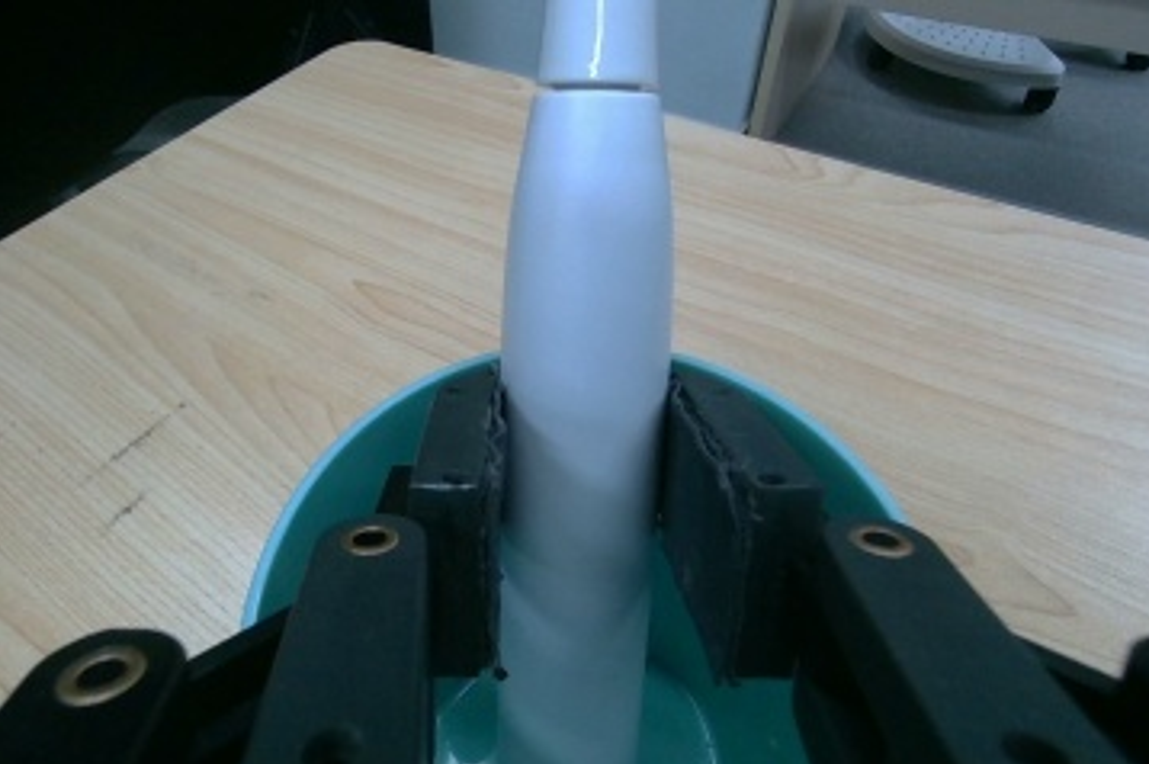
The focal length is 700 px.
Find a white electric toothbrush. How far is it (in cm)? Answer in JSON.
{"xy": [592, 245], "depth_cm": 8.3}
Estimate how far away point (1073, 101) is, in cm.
148.4
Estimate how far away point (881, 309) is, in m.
0.262
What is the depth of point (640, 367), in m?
0.088
